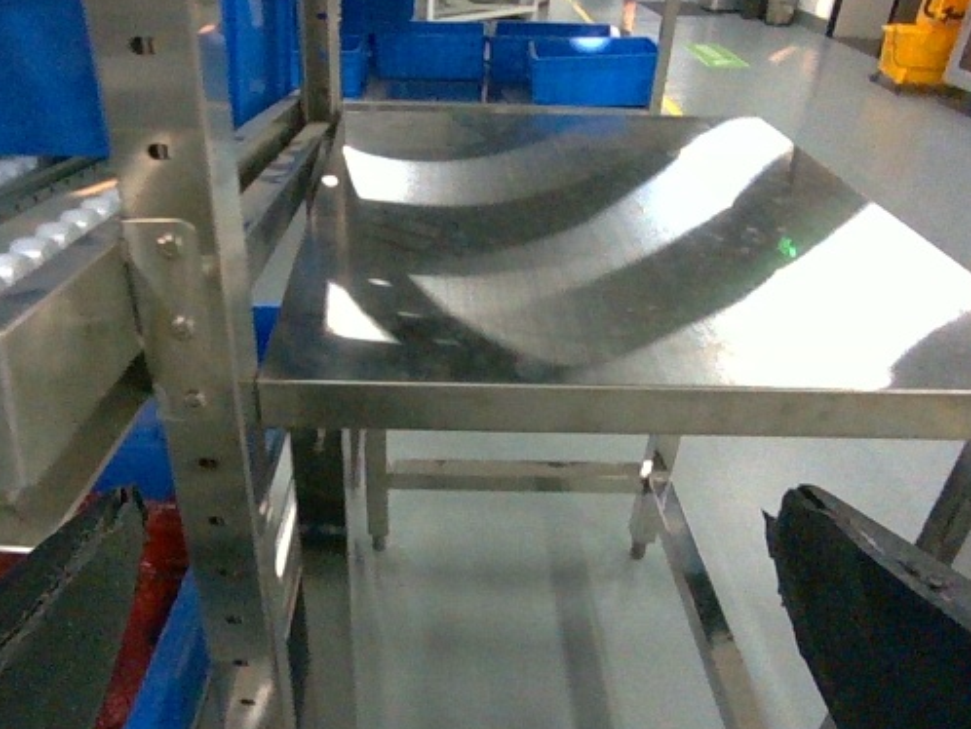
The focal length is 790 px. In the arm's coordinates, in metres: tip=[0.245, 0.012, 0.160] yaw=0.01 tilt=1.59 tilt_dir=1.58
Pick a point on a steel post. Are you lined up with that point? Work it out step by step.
Steel post: pixel (184, 336)
Going straight down, the gripper lands: below the image
Gap right in the image: about -0.119 m
Gap up in the image: about 0.294 m
Image right, in the arm's axes = (cos(yaw), sin(yaw)) = (cos(0.01), sin(0.01)) = (1.000, 0.010)
Image up, in the arm's axes = (-sin(yaw), cos(yaw)) = (-0.010, 1.000)
Move = gap right * image right + gap up * image up = -0.119 * (1.000, 0.010) + 0.294 * (-0.010, 1.000) = (-0.122, 0.293) m
Target = tip + move = (0.245, 0.012) + (-0.122, 0.293) = (0.123, 0.305) m
Length of the move = sqrt((-0.122)^2 + 0.293^2) = 0.317 m
Lined up (within 0.02 m)? 0.317 >= 0.02, so no
